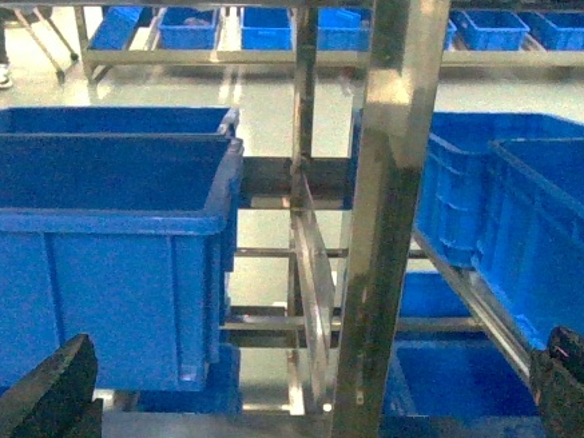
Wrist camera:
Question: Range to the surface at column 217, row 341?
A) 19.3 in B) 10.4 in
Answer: A

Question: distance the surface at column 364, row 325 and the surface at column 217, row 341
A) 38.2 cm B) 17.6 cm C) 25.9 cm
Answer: B

